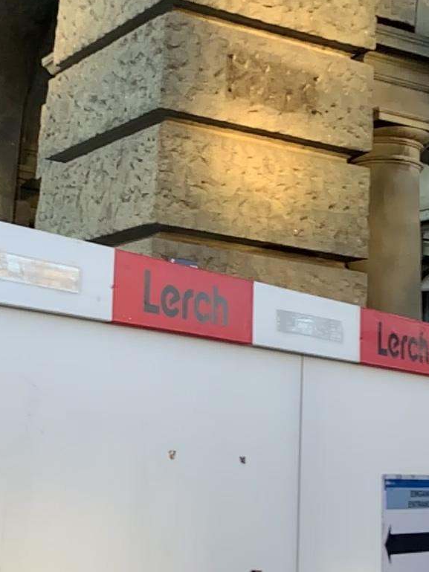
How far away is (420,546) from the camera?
3465 mm

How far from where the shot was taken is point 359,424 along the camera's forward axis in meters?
3.20

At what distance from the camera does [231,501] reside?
8.83ft

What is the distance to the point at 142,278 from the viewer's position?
2.44m

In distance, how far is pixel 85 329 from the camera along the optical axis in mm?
2292

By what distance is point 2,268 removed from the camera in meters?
2.12

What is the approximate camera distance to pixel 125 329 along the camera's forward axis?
2.40 metres
